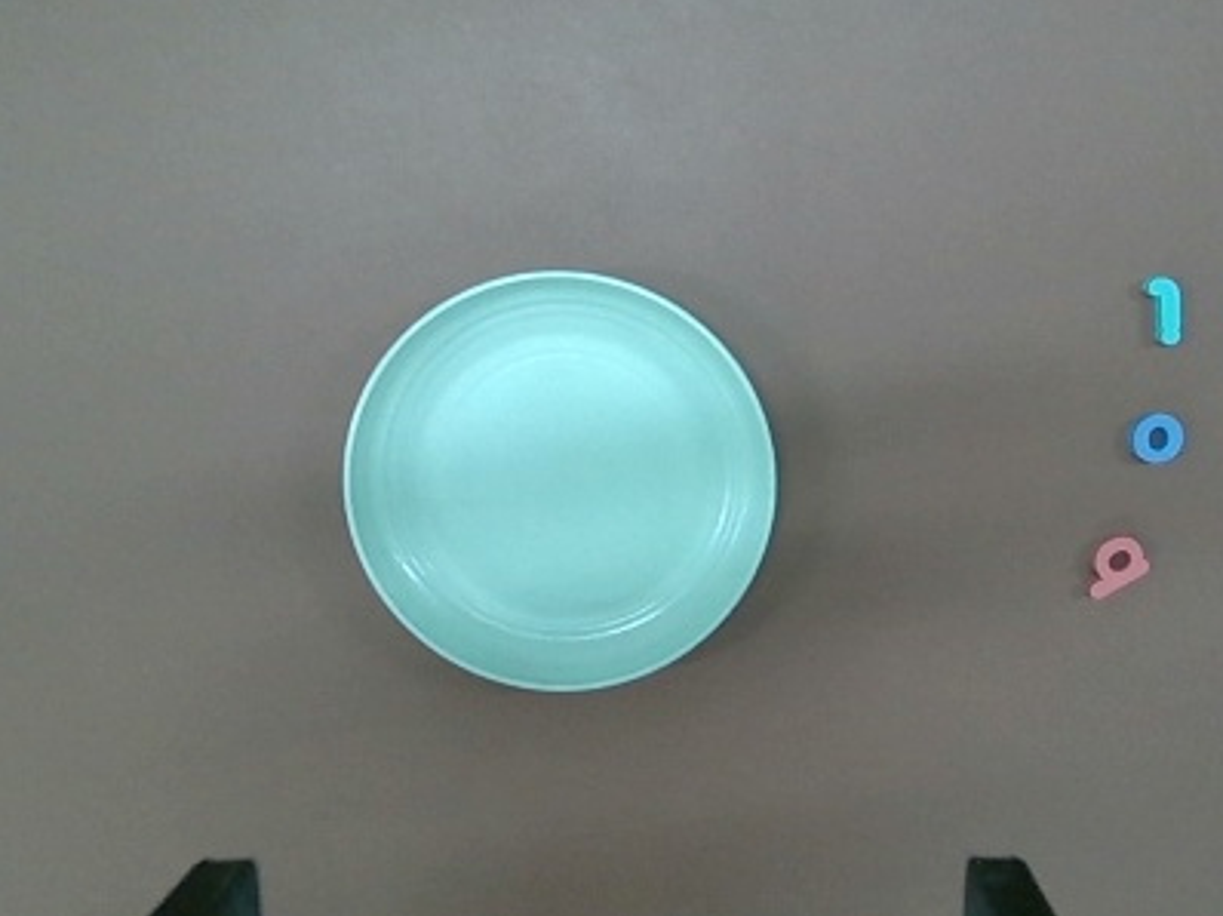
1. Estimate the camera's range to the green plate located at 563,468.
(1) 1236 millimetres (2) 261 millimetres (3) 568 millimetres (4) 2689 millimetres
3
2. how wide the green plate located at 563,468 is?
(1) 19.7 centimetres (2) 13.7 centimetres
1
